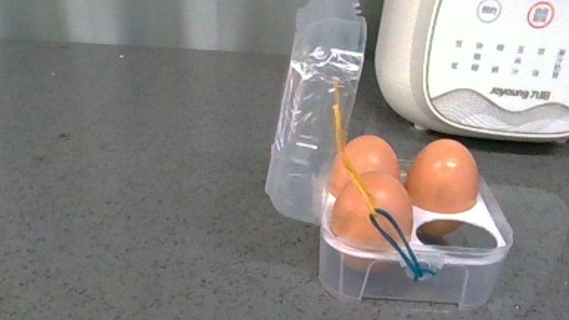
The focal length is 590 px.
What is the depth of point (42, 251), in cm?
34.4
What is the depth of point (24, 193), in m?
0.401
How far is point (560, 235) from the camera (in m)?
0.390
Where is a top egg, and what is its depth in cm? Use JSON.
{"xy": [444, 174], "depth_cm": 33.3}
